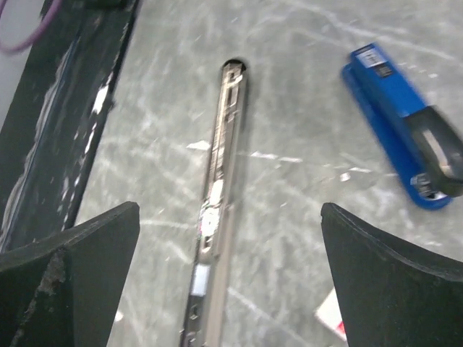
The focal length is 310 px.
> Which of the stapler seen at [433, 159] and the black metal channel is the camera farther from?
black metal channel
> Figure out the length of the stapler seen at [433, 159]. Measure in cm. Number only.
14.4
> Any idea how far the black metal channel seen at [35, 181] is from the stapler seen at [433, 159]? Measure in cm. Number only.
37.8
